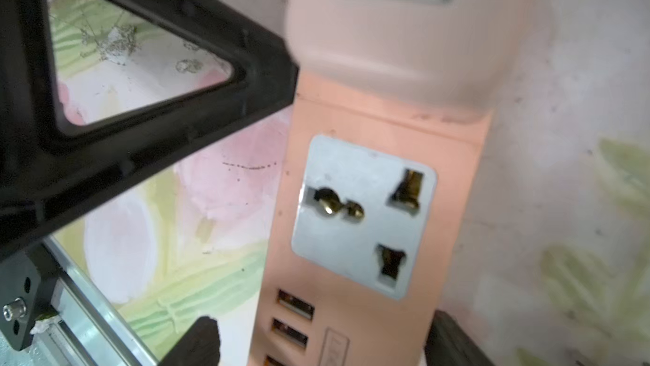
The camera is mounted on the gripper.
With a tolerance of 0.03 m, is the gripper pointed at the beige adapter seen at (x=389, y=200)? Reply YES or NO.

NO

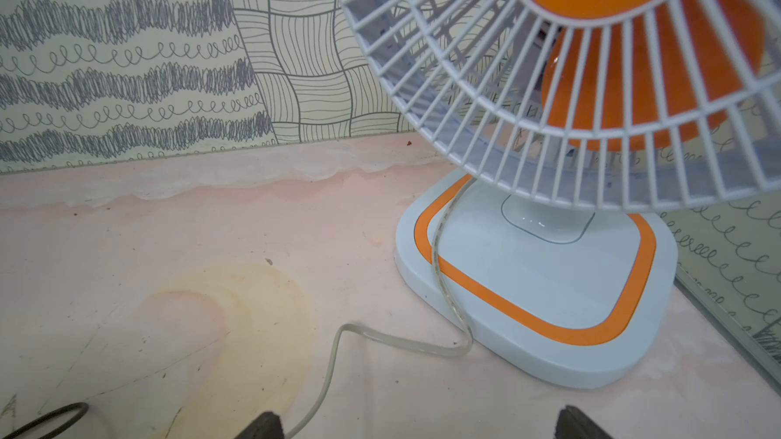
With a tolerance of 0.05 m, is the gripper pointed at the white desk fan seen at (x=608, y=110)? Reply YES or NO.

NO

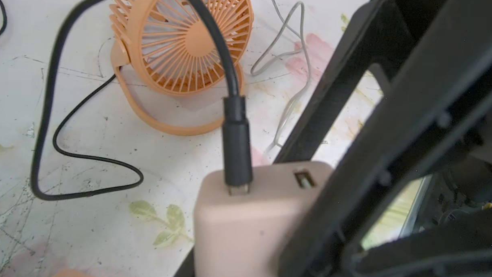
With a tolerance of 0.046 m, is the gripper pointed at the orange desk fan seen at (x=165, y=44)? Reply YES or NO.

NO

